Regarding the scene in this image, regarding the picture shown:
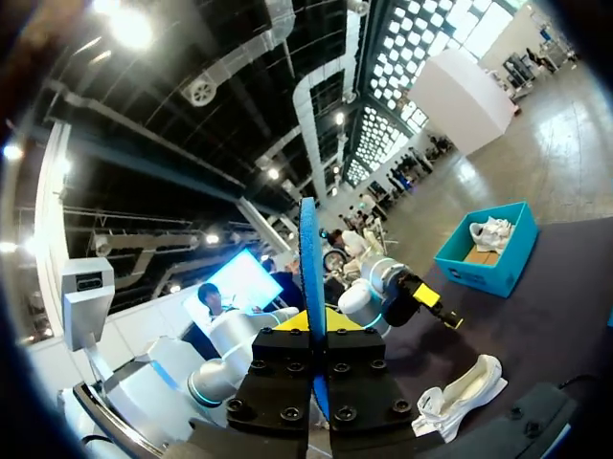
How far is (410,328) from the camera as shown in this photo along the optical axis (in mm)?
723

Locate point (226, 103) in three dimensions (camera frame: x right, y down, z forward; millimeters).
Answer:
(-2096, -2951, 3468)

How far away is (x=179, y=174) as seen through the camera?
12.385 feet

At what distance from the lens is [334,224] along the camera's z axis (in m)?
7.095

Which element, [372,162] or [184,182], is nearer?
[184,182]

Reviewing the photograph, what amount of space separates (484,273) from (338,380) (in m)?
0.627

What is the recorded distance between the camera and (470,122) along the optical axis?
11.357 ft

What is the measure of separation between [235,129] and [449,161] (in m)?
6.793

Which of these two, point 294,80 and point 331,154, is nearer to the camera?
point 294,80

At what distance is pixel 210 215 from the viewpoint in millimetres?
6006

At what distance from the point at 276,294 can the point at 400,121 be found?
284.36 inches

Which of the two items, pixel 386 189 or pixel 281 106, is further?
pixel 386 189

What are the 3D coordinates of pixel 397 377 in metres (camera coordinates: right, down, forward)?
(0.269, 0.492, 0.532)

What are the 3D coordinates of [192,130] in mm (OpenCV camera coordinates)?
(-2829, -2333, 3398)

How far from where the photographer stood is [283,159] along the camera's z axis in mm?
6780

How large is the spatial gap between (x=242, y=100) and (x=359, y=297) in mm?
4983

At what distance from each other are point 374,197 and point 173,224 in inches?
267.15

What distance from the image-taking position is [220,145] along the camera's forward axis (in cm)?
441.1

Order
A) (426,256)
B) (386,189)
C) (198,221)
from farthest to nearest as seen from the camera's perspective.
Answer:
(386,189)
(198,221)
(426,256)

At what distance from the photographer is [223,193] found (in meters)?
5.449

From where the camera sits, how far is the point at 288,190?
7.521 m

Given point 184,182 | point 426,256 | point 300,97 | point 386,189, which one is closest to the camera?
point 426,256

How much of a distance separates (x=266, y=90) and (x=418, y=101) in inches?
169.64
